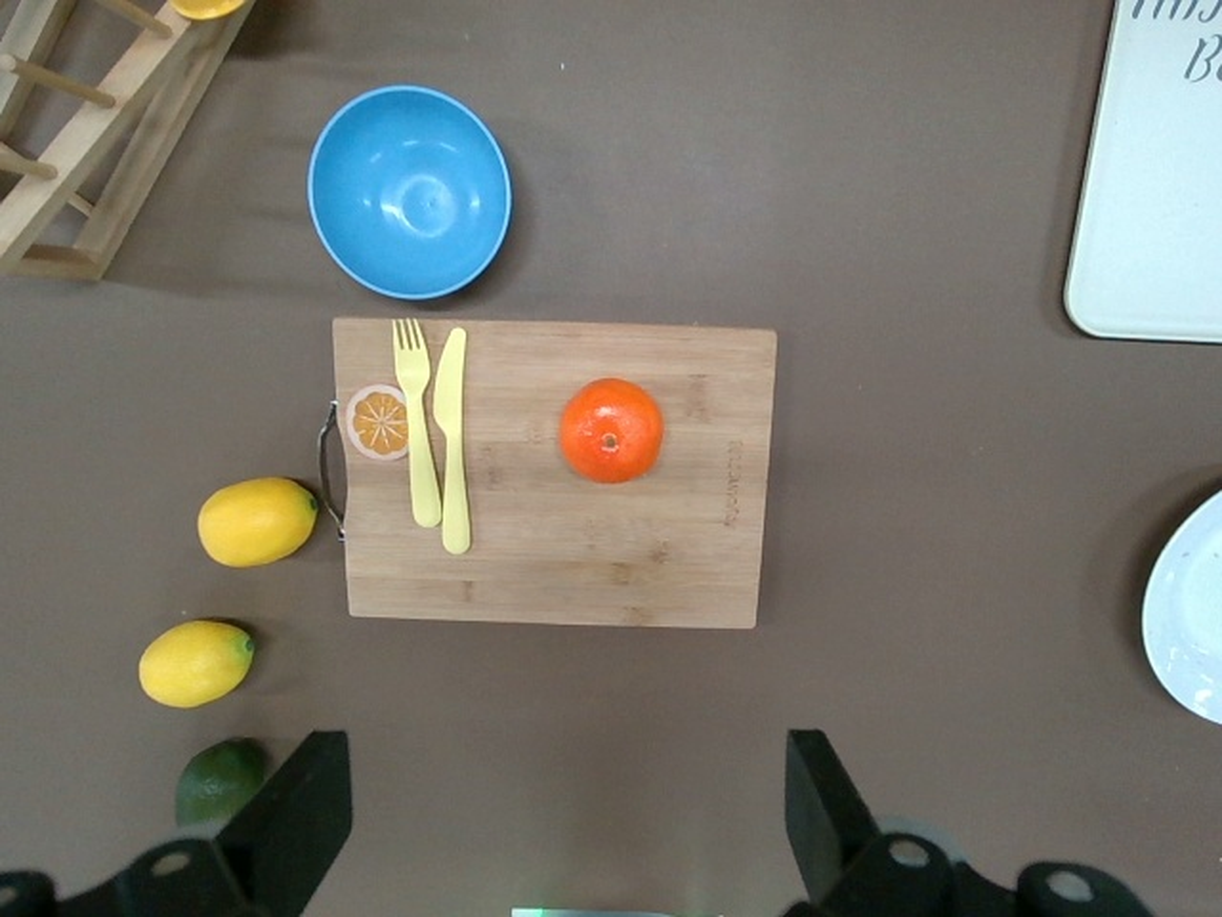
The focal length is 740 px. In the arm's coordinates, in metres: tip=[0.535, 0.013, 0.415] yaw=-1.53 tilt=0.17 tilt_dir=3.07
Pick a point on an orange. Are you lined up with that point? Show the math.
Orange: pixel (613, 428)
Where the gripper would land: (611, 428)
Gap right in the picture ≈ 0.002 m
Gap up in the picture ≈ 0.000 m
Picture right, in the arm's axes = (cos(yaw), sin(yaw)) = (cos(-1.53), sin(-1.53)) = (0.041, -0.999)
Picture up, in the arm's axes = (-sin(yaw), cos(yaw)) = (0.999, 0.041)
Move = gap right · picture right + gap up · picture up = 0.002 · (0.041, -0.999) + 0.000 · (0.999, 0.041) = (0.000, -0.002) m
New position = tip + move = (0.535, 0.013) + (0.000, -0.002) = (0.535, 0.011) m
Length of the move = √(0.000² + (-0.002)²) = 0.002 m
Lined up (within 0.02 m)? 0.002 < 0.02, so yes
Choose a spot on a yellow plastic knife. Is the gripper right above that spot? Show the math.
Yellow plastic knife: pixel (447, 396)
Where the gripper would land: (611, 428)
Gap right in the picture ≈ -0.123 m
Gap up in the picture ≈ 0.016 m
Picture right, in the arm's axes = (cos(yaw), sin(yaw)) = (cos(-1.53), sin(-1.53)) = (0.041, -0.999)
Picture up, in the arm's axes = (-sin(yaw), cos(yaw)) = (0.999, 0.041)
Move = gap right · picture right + gap up · picture up = -0.123 · (0.041, -0.999) + 0.016 · (0.999, 0.041) = (0.011, 0.124) m
New position = tip + move = (0.535, 0.013) + (0.011, 0.124) = (0.546, 0.137) m
Length of the move = √(0.011² + 0.124²) = 0.124 m
Lined up (within 0.02 m)? 0.124 ≥ 0.02, so no
